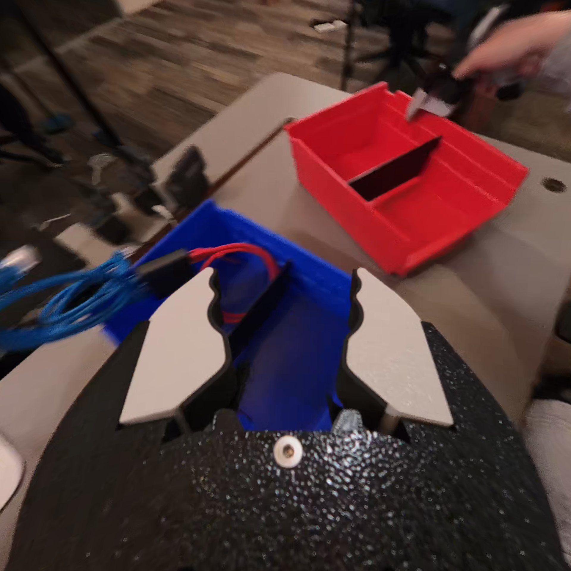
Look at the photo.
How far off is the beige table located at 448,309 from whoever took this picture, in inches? About 13.8 in
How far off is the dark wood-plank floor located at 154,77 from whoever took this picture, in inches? About 83.9 in
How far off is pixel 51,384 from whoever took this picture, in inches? About 13.4 in
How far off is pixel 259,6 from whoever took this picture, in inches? About 104.0 in
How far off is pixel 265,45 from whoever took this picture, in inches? About 88.3 in
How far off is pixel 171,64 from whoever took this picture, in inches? About 86.9 in
